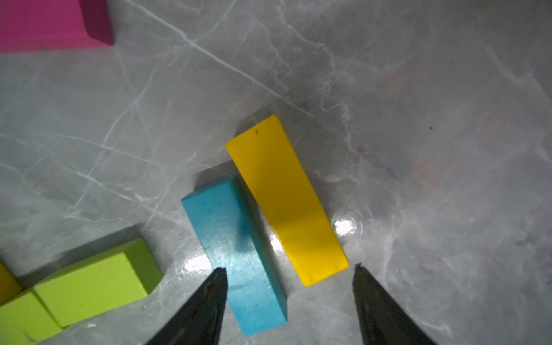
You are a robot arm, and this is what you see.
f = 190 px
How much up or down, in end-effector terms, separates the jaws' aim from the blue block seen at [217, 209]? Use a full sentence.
For the arm to point straight at the blue block seen at [217, 209], its up/down shift in the gripper's own frame is 2.2 centimeters up.
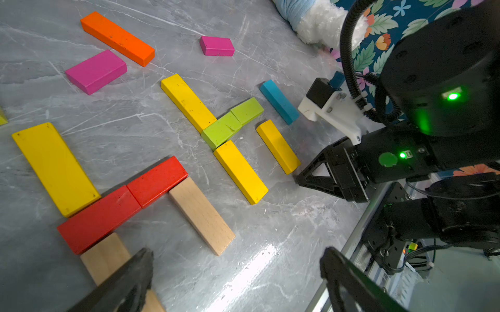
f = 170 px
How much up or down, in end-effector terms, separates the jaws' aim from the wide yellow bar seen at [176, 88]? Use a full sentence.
For the arm to point straight at the wide yellow bar seen at [176, 88], its up/down shift in the gripper's own frame is 5.7 centimeters up.
